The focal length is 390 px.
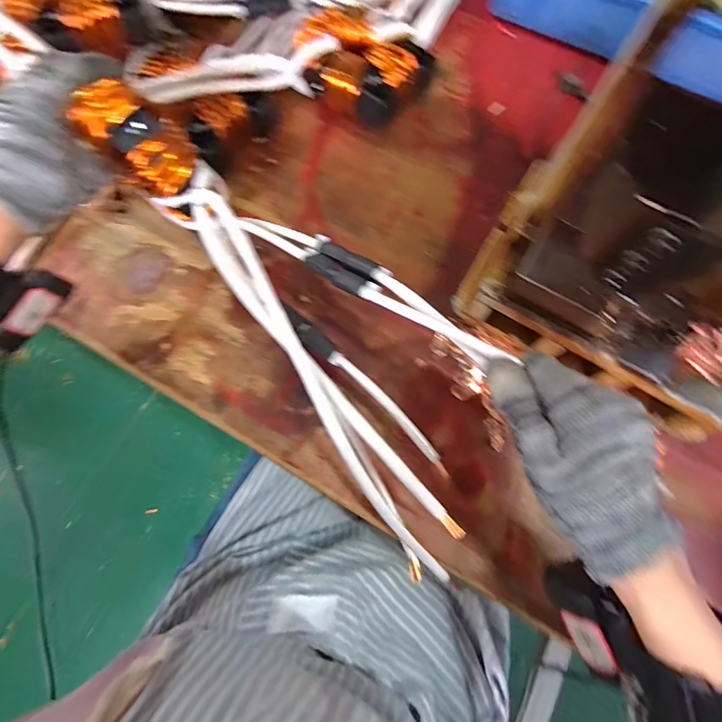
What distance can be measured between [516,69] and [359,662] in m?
0.65

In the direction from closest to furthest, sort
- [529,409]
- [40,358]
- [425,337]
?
[529,409] → [425,337] → [40,358]

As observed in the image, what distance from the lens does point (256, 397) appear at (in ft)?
1.19

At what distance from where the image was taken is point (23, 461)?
41.02 inches

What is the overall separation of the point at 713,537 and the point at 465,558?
215 millimetres

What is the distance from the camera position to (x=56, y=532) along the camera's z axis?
3.237ft

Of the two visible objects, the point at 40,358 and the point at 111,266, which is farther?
the point at 40,358

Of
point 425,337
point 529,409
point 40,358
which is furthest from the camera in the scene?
point 40,358

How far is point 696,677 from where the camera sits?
0.20m

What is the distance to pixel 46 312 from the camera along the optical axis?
0.32m

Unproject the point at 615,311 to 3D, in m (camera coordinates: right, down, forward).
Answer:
(0.181, -0.037, 0.275)

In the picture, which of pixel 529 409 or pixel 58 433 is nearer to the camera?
pixel 529 409

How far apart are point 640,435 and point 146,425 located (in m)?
1.14

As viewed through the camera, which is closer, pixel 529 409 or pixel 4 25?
pixel 529 409

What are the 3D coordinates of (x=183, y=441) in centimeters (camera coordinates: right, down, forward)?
(-47.8, 21.0, 106.6)

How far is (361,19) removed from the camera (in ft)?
1.33

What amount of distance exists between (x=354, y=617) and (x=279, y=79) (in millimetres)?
530

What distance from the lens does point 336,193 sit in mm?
414

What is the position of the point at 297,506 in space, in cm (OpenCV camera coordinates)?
(-7.2, 16.2, 45.5)

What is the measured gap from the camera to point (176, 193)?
0.30 metres

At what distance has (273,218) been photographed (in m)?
0.41

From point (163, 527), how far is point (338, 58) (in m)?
1.09

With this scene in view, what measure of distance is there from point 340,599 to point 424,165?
44.5 centimetres
